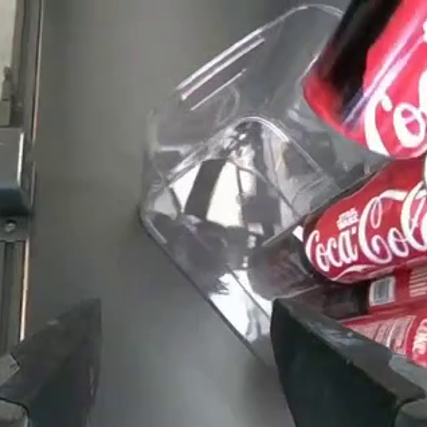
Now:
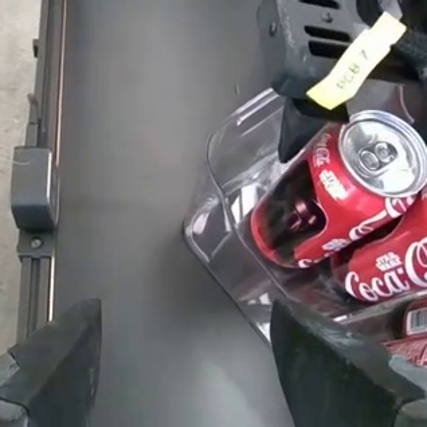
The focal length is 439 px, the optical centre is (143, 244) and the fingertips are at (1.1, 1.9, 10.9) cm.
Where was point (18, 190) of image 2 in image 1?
out of view
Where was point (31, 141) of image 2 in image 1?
[3, 119]
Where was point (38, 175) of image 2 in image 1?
[8, 156]
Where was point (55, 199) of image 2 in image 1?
[29, 181]
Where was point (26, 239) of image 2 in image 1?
out of view
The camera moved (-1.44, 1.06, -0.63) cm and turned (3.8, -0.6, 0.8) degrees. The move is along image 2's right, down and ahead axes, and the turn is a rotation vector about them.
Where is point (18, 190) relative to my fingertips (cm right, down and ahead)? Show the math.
Same point in image 1: out of view, so can't triangulate
Estimated depth ≈ 28.2 cm
Right of the camera = (x - centre x) * depth / focal length = (18 - 143) * 28.2 / 439 = -8.0 cm
Down from the camera = (y - centre y) * depth / focal length = (190 - 244) * 28.2 / 439 = -3.5 cm
Offset = (right, down, depth) - fingertips = (-8.0, -3.5, 28.2) - (1.1, 1.9, 10.9) = (-9.1, -5.4, 17.3) cm
Between the fingers? no
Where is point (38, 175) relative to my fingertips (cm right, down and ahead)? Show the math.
Same point in image 1: (8, 156)
Lens distortion: small
Without the rotation = (8, 156) rotated by (-3.8, 0.6, -0.8) degrees = (13, 188)
Disparity in x = 13 - 38 = -25 px
Pixels from centre = 13 - 143 = -130 px
Depth = (focal length * move right - pixels from centre * move ahead) / disparity = (439 * (-1.44) - (-130) * (-0.63)) / (-25) = (-632.16 - 81.9) / (-25) = -714.06 / (-25) = 28.6 cm
Right of the camera = (x - centre x) * depth / focal length = (38 - 143) * 28.6 / 439 = -6.8 cm
Down from the camera = (y - centre y) * depth / focal length = (175 - 244) * 28.6 / 439 = -4.5 cm
Offset = (right, down, depth) - fingertips = (-6.8, -4.5, 28.6) - (1.1, 1.9, 10.9) = (-7.9, -6.4, 17.7) cm
Between the fingers? no
